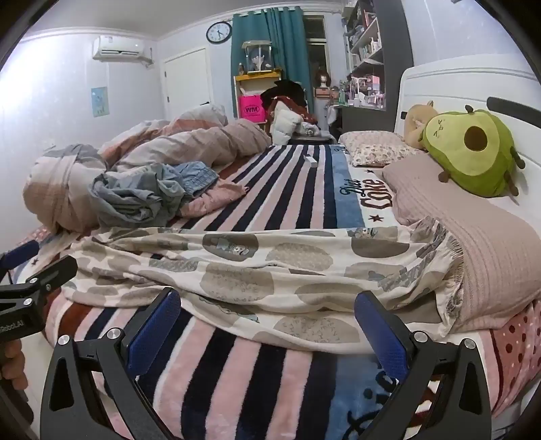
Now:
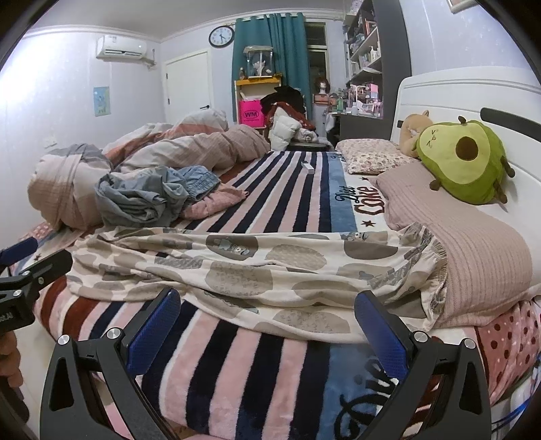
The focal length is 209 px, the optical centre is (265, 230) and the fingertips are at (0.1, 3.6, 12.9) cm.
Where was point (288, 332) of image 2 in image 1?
[291, 343]
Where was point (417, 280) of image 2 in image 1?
[432, 281]
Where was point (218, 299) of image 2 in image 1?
[214, 305]
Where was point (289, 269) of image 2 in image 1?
[292, 270]
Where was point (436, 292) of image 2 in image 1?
[453, 294]
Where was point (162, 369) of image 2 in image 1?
[155, 382]
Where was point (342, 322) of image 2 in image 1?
[351, 329]
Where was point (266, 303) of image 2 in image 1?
[266, 309]
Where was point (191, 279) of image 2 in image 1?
[186, 283]
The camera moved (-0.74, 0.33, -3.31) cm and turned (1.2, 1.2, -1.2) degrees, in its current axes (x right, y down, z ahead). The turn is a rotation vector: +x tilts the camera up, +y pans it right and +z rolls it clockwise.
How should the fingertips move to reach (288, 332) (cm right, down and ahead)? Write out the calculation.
Same point in image 1: (291, 343)
Lens distortion: too large to triangulate
Estimated depth ≈ 24.9 cm
Right of the camera ≈ 3.1 cm
Down from the camera ≈ 13.4 cm
From the fingertips = (right, down, depth) − fingertips = (3.1, 13.4, 24.9) − (0.1, 3.6, 12.9) = (3.0, 9.8, 12.0) cm
Between the fingers? no
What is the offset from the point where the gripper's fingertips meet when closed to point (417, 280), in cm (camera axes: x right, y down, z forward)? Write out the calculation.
Same point in image 1: (432, 281)
Lens distortion: too large to triangulate
Estimated depth ≈ 24.8 cm
Right of the camera ≈ 23.1 cm
Down from the camera ≈ 7.6 cm
From the fingertips = (right, down, depth) − fingertips = (23.1, 7.6, 24.8) − (0.1, 3.6, 12.9) = (23.0, 4.0, 11.9) cm
Between the fingers? no
